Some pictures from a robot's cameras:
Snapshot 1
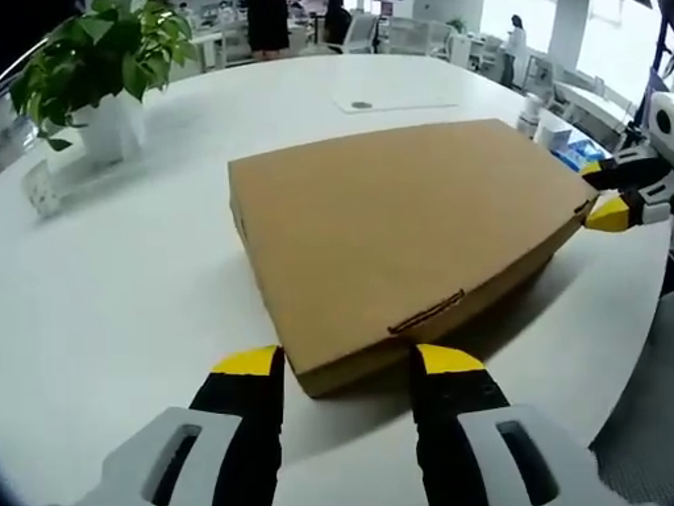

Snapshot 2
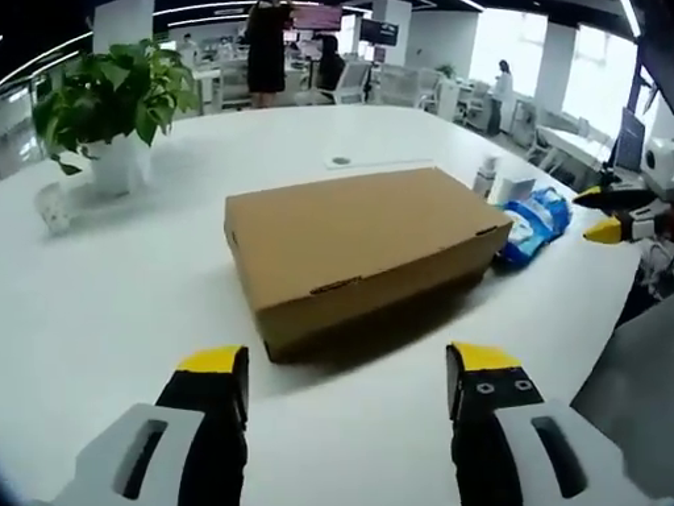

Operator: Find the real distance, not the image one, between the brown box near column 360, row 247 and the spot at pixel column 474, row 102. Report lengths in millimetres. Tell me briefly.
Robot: Approximately 5095 mm.
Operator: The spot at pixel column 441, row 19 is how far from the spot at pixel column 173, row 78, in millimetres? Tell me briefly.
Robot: I'd say 6902 mm.
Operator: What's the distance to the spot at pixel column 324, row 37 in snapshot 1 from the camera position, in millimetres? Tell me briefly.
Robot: It's roughly 2126 mm from the lens.
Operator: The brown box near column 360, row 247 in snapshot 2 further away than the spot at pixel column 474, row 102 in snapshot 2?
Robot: No.
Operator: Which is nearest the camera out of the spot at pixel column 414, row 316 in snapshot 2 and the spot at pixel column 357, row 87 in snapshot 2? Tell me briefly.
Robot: The spot at pixel column 414, row 316 in snapshot 2 is nearer the lens.
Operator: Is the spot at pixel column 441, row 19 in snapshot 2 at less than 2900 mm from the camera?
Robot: No.
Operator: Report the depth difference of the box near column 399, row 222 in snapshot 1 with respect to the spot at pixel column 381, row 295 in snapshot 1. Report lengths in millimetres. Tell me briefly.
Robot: 28 mm.
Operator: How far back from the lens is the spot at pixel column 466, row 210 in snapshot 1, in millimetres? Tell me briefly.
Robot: It's 151 mm away.
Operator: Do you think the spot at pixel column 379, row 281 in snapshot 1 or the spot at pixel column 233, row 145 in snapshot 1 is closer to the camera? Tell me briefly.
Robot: The spot at pixel column 379, row 281 in snapshot 1, I think.
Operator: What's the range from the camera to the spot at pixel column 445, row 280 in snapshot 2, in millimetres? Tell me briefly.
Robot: It's roughly 275 mm from the lens.
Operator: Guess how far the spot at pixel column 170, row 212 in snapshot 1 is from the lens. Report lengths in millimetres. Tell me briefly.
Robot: The depth is 282 mm.
